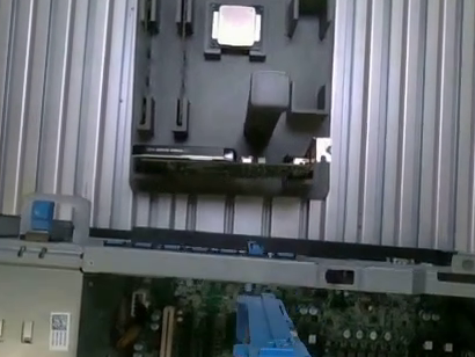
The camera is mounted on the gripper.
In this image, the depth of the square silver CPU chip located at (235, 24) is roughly 18.1in.
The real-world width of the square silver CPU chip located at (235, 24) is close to 1.9in.
